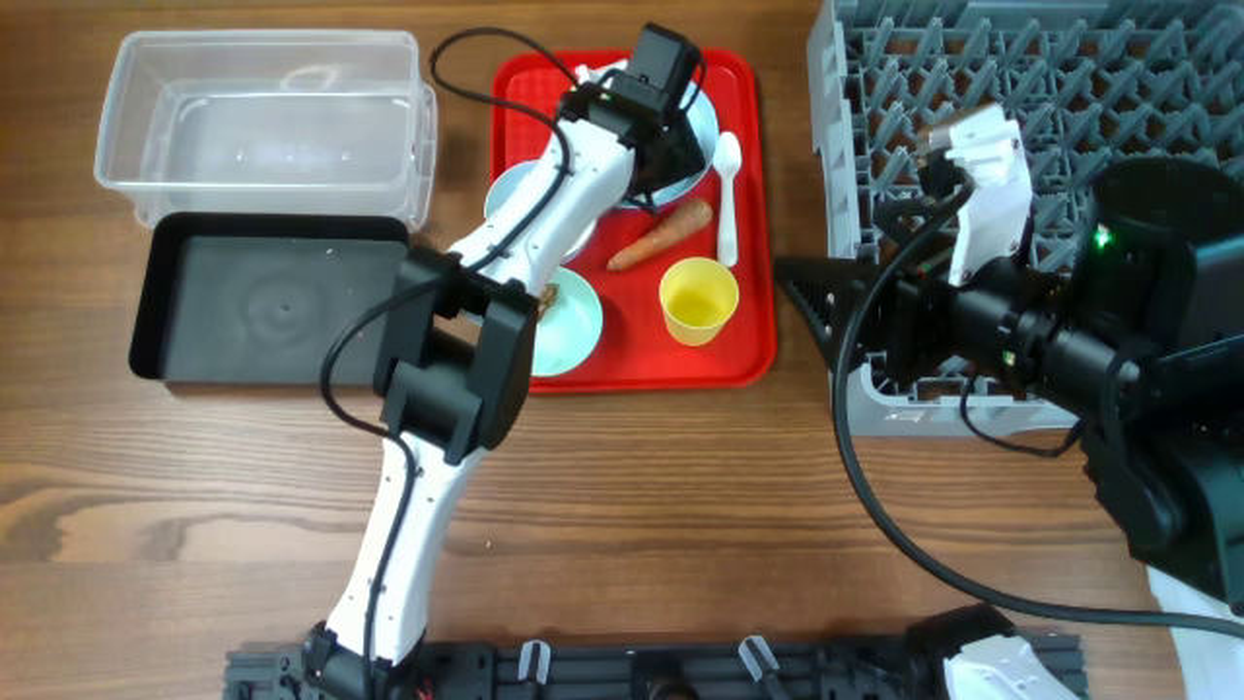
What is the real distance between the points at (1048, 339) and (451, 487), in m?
0.395
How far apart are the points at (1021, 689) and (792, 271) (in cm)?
34.9
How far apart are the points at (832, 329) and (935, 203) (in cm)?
10.4
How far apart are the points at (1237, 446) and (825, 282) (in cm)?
19.7
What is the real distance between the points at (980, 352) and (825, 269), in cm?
8.9
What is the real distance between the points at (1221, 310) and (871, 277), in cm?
14.9
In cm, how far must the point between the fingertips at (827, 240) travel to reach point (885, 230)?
4.6
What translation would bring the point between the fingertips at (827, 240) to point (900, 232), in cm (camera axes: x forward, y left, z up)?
1.1, -4.9, 0.6
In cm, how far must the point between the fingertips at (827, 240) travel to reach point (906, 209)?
5.2
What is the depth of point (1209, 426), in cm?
35.5
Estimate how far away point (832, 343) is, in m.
0.482
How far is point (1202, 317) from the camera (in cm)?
35.2
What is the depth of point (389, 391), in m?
0.597
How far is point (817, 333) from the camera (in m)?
0.498
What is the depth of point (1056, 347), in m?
0.419
